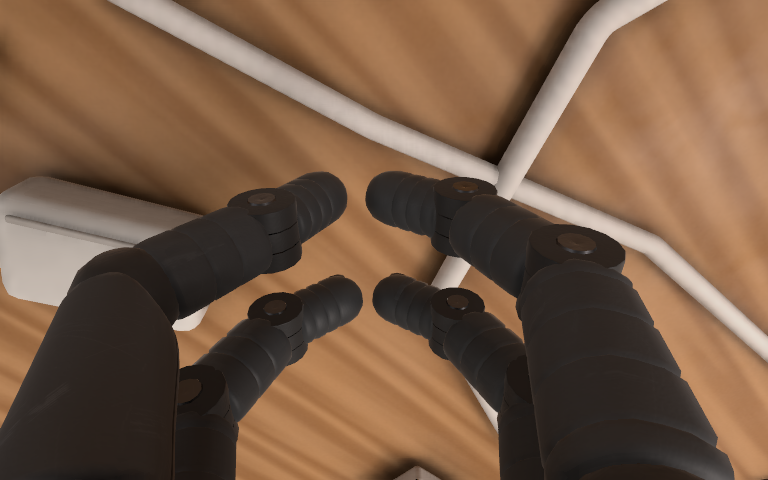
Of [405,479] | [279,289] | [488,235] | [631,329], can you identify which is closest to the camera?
[631,329]

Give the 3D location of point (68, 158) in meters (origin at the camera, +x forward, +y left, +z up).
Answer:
(0.170, 0.127, 0.033)

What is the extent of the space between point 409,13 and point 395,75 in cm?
2.1

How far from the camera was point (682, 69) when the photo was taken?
16.1 centimetres

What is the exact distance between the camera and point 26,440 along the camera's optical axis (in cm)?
4.5

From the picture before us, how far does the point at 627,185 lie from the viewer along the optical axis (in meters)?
0.184

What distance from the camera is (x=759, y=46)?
6.22 inches

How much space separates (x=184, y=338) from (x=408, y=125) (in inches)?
6.17

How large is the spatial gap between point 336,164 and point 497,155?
67 mm

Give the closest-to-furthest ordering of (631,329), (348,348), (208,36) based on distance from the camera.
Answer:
1. (631,329)
2. (208,36)
3. (348,348)

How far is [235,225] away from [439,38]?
106 mm

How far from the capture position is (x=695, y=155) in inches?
7.02

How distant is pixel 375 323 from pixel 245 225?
0.135 metres

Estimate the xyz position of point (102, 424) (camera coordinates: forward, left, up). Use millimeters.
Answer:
(47, 32, -21)

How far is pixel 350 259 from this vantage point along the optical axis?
19.8 centimetres

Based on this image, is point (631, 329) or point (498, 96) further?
point (498, 96)

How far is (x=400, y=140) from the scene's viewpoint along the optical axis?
159 mm

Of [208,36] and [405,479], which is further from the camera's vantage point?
[405,479]

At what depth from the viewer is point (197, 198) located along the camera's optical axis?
0.592 feet

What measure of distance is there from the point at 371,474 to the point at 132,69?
0.874 ft

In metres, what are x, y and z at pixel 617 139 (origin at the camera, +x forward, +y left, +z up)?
(0.174, -0.096, 0.041)

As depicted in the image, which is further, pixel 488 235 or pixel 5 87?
pixel 5 87

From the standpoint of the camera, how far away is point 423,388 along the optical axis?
243 mm
